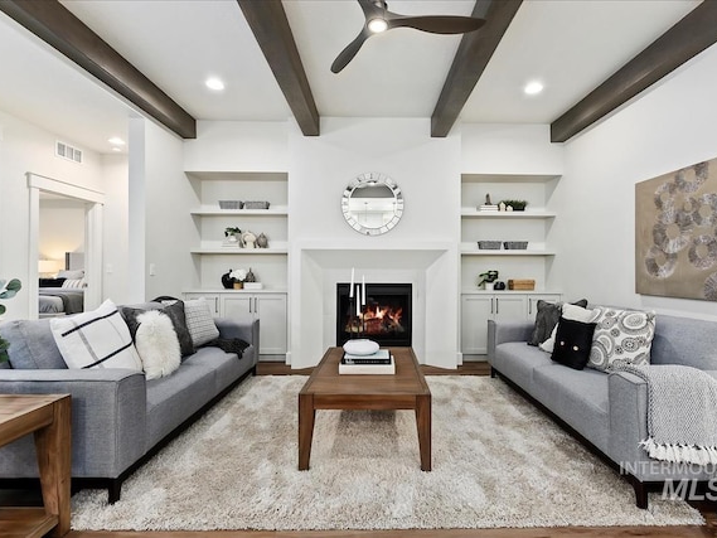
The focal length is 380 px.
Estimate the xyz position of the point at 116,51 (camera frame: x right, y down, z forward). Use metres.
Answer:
(-1.85, -1.67, 3.02)

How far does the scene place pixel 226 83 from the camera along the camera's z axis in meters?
3.51

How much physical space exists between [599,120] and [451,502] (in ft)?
12.2

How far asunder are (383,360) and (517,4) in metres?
2.26

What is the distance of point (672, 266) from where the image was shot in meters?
2.72

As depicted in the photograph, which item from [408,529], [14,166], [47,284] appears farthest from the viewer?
[47,284]

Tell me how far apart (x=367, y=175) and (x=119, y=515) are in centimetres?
355

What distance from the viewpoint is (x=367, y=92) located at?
3.66 m

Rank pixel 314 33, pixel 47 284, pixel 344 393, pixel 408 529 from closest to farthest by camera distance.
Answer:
pixel 408 529, pixel 344 393, pixel 314 33, pixel 47 284

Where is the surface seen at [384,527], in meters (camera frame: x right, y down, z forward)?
(0.12, 1.10, 1.64)

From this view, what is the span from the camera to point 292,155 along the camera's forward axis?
4.32 m

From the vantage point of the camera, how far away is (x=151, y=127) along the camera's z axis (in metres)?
3.82

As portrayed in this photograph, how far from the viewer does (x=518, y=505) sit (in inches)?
69.1

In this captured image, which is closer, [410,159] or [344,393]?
[344,393]

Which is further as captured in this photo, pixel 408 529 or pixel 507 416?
pixel 507 416

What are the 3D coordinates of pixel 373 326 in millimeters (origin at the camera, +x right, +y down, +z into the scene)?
(191, 704, 4676)

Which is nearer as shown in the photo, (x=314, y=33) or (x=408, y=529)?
(x=408, y=529)

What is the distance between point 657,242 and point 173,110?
4508 millimetres

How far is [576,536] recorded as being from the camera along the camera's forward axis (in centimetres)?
157

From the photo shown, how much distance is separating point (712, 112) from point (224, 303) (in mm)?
4594

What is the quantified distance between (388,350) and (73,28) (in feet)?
10.2

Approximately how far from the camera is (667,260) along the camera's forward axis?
2.77 metres

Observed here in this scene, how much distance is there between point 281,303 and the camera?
452cm
